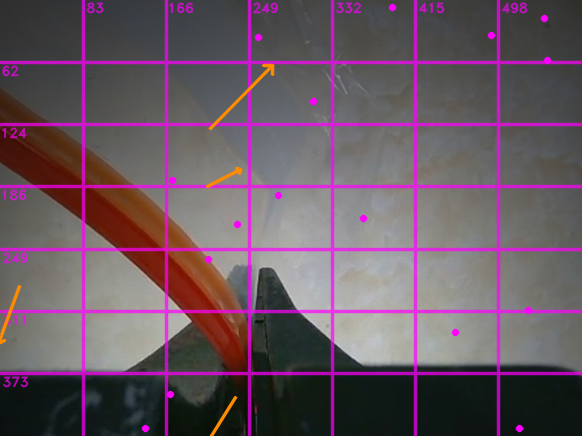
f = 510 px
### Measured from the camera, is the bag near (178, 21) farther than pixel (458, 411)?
yes

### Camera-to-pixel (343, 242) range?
~36 centimeters

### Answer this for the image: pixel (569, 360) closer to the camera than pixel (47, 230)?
no

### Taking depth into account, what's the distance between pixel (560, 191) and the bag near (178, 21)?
~32 centimeters

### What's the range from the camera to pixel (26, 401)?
~3 centimeters

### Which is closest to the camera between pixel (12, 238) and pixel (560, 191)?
pixel (12, 238)

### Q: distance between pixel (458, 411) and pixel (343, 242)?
~33 centimeters

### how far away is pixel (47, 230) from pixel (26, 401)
~30 centimeters

